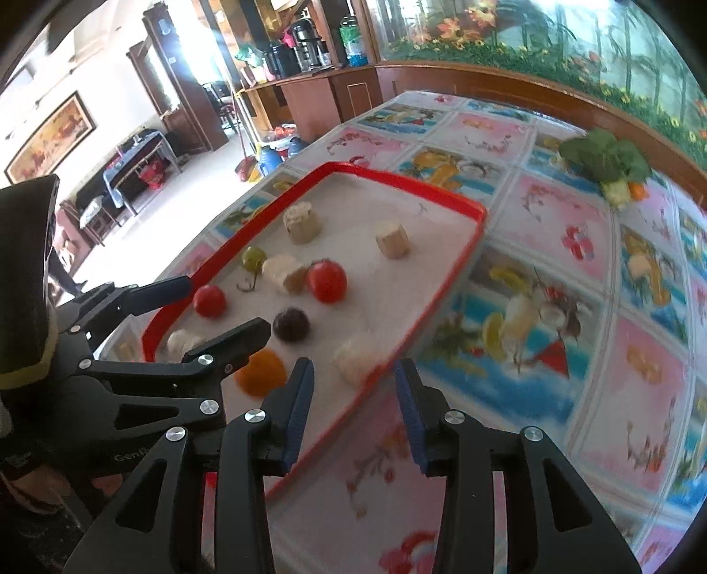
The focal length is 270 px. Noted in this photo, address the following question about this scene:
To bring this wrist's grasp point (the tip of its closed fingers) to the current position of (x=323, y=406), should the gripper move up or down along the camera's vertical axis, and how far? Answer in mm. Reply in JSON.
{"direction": "down", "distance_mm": 38}

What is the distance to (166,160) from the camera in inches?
113.50

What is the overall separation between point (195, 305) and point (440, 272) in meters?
0.21

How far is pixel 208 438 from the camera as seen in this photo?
69 mm

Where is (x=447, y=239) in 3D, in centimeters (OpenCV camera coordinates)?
(8.4, -4.8, 22.3)

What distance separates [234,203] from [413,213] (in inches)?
9.26

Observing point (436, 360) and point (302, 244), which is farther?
point (302, 244)

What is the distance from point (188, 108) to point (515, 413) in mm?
3911

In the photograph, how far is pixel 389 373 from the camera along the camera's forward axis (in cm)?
17.6

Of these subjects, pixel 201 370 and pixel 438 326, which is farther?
pixel 438 326

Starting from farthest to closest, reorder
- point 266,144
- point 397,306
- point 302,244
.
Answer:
point 266,144 → point 302,244 → point 397,306

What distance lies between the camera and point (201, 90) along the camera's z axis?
2.28 meters

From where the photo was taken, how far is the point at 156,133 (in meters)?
2.23

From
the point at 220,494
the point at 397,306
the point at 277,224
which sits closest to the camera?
the point at 220,494

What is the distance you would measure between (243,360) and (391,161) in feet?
0.99

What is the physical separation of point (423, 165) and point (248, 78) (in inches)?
72.32

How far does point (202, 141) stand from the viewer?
2.85 m

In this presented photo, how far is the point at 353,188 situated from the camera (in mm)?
291

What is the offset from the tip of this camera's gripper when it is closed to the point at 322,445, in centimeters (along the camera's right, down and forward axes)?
(-1.8, 5.1, 1.2)

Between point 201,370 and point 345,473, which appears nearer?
point 201,370

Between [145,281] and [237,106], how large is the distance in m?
1.50

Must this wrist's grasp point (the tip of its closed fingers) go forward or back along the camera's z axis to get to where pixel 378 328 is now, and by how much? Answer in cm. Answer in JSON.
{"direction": "forward", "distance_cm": 6.4}

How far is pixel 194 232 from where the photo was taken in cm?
178.4

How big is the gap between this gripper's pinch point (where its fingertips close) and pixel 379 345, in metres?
0.06

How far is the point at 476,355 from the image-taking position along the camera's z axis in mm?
168

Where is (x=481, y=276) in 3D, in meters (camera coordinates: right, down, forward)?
(0.105, -0.015, 0.200)

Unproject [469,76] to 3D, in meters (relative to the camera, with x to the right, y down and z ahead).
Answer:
(0.490, -0.903, 0.768)
